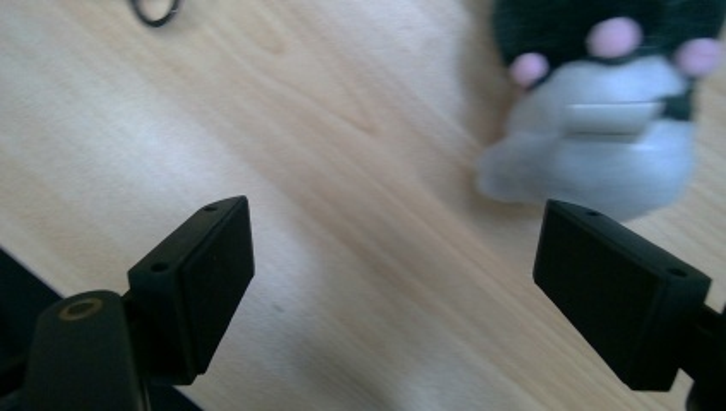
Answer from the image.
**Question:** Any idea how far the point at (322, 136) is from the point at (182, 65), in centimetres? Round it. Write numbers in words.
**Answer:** Six centimetres

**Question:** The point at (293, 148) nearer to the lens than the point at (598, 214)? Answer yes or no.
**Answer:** No

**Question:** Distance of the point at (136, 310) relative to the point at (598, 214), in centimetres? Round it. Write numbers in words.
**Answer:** Ten centimetres

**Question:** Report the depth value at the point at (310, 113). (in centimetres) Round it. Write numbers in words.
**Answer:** Fifteen centimetres

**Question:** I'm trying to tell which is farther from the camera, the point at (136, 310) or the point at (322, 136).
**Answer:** The point at (322, 136)

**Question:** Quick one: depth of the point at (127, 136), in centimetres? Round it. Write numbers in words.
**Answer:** Fifteen centimetres

